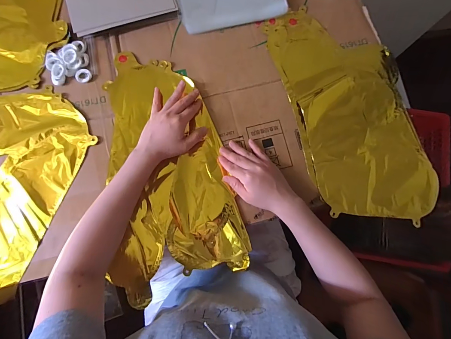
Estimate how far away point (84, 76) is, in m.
0.459
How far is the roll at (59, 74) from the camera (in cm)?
45.7
